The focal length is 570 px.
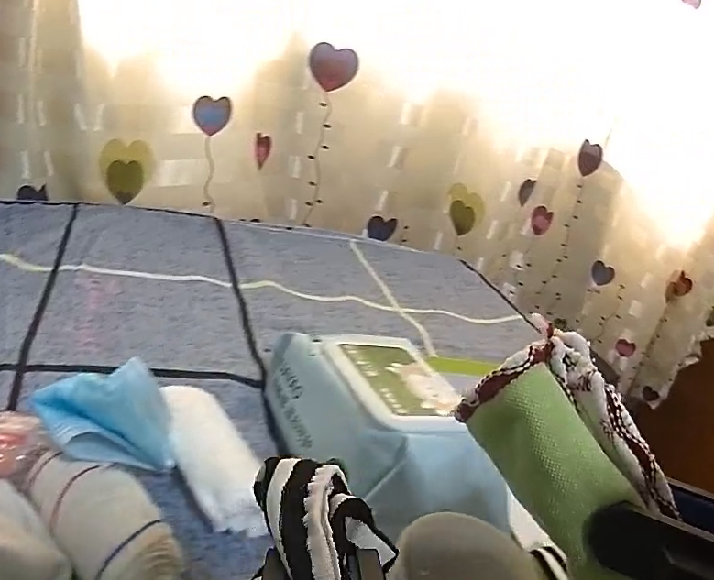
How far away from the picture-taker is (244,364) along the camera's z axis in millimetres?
384

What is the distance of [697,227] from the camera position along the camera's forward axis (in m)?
0.907

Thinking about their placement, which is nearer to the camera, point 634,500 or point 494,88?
point 634,500

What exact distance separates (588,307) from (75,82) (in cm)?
93.8

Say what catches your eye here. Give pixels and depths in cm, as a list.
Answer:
- black-and-white striped cloth [319,531]: 10.1 cm
- wet-wipe pack [373,412]: 27.1 cm
- blue mask [107,417]: 21.5 cm
- heart-print curtain [411,38]: 68.1 cm
- rolled beige bandage [107,531]: 18.9 cm

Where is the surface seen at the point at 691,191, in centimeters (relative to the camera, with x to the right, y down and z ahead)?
(60.1, -21.2, 88.9)

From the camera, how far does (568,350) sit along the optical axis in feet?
0.499

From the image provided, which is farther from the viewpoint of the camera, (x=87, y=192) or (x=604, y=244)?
(x=604, y=244)

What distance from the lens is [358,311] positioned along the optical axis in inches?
20.77

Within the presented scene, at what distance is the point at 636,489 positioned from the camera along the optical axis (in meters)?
0.135

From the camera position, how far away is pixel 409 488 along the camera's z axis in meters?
0.253

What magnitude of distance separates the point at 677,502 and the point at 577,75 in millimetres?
814

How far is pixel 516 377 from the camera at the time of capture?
14.6 cm

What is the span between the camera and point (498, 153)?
0.780m

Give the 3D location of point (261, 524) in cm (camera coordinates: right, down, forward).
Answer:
(-4.6, 11.4, 25.5)

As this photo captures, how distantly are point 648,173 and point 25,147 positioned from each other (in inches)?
37.07

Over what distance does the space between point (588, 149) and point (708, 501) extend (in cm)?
86.2

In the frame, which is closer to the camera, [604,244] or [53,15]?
[53,15]
